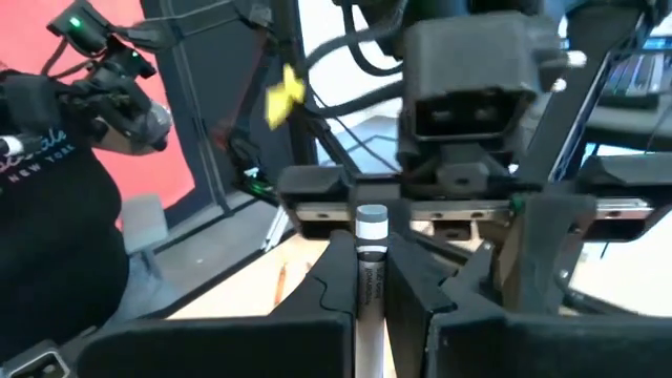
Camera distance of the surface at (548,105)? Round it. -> 37 cm
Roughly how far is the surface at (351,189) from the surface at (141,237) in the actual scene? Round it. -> 77 cm
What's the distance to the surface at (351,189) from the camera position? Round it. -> 18 cm
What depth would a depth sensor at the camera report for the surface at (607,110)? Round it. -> 67 cm
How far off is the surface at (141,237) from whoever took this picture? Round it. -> 77 cm
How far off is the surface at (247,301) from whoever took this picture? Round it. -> 50 cm
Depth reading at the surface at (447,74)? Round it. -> 13 cm
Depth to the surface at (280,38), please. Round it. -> 51 cm
